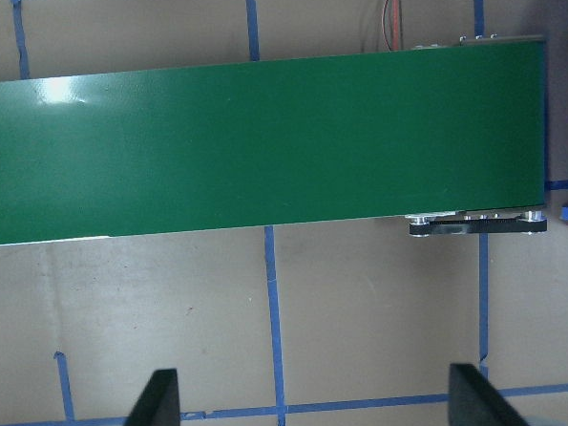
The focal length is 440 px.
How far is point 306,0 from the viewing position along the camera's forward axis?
0.46m

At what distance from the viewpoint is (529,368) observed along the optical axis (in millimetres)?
514

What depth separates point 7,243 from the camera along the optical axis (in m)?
0.41

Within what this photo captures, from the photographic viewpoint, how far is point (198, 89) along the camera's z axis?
1.311ft

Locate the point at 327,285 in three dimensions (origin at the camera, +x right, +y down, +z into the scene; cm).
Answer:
(4.9, 8.1, 49.6)

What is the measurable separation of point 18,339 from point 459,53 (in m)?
0.55

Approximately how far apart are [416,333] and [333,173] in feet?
0.74

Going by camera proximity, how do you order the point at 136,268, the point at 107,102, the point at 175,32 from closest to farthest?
the point at 107,102 → the point at 175,32 → the point at 136,268

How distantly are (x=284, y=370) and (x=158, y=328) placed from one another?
0.15 meters

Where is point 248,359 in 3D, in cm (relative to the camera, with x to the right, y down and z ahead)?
(-4.0, 16.7, 50.5)

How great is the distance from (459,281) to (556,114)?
0.21 meters

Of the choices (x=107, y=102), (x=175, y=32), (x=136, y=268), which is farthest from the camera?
(x=136, y=268)

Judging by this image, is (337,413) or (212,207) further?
(337,413)

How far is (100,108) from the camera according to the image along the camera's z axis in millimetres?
401

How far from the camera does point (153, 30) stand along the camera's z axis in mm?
458

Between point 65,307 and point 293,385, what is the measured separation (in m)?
0.27

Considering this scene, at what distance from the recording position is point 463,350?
1.671 feet

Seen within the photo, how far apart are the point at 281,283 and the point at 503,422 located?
38.9 cm

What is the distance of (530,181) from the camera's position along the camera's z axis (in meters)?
0.42

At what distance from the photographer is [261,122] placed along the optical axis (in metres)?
0.40

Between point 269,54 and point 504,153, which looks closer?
point 504,153

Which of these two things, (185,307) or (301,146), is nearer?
(301,146)

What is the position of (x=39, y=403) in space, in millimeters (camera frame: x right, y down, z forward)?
(-282, 220, 505)
